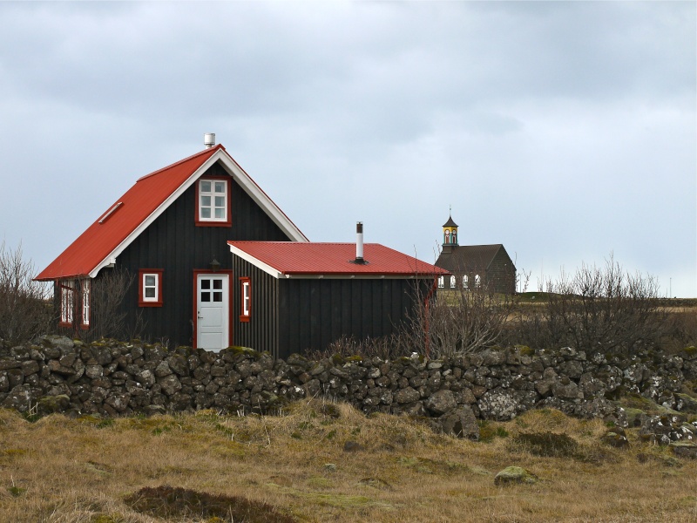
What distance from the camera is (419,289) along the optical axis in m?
22.0

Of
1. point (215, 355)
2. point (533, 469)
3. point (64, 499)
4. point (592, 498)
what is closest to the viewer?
point (64, 499)

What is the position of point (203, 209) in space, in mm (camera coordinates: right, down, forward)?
(-4295, -1535, 24297)

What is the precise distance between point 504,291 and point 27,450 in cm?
1441

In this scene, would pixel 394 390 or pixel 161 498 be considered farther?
pixel 394 390

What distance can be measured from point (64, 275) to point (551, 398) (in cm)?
1612

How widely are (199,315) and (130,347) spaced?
8890 millimetres

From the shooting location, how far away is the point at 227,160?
78.6 ft

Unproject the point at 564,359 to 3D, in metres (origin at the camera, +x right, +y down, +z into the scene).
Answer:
(4.48, 2.03, 17.03)

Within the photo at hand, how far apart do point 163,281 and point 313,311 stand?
5403mm

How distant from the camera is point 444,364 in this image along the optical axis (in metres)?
16.0

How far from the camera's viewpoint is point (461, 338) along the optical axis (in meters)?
19.8

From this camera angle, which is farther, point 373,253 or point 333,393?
point 373,253

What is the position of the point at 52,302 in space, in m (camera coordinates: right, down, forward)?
(-10.93, 1.53, 30.33)

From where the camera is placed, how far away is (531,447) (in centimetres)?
1397

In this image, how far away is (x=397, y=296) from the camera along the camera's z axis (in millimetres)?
22016

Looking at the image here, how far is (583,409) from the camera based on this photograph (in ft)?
52.4

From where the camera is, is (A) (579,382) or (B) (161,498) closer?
(B) (161,498)

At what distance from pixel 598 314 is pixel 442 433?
31.0 feet

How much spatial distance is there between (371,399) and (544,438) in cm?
330

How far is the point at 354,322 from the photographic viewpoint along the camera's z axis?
843 inches

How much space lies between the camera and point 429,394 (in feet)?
51.9

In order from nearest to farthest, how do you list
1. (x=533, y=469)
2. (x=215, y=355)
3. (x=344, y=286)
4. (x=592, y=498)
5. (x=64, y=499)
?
(x=64, y=499)
(x=592, y=498)
(x=533, y=469)
(x=215, y=355)
(x=344, y=286)
